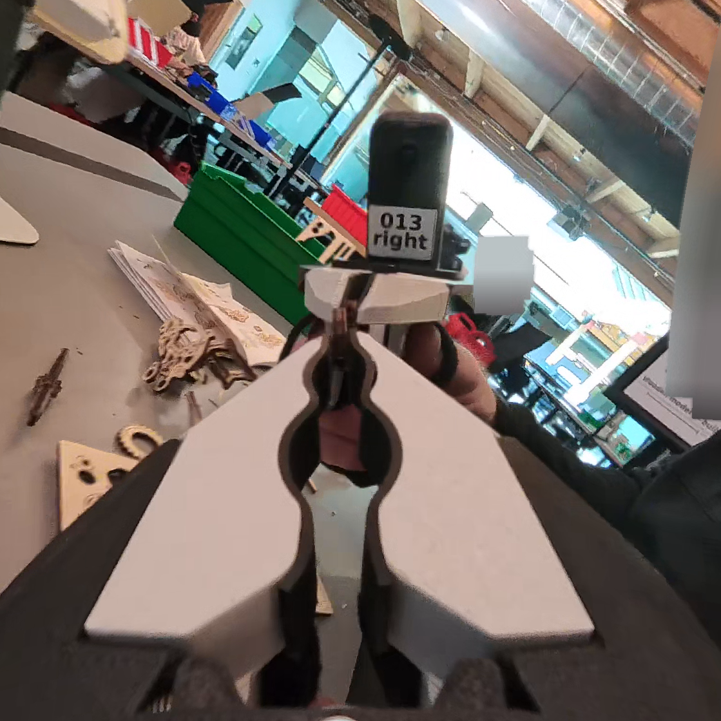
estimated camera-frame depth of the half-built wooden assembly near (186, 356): 39 centimeters
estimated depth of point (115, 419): 32 centimeters
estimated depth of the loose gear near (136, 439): 32 centimeters
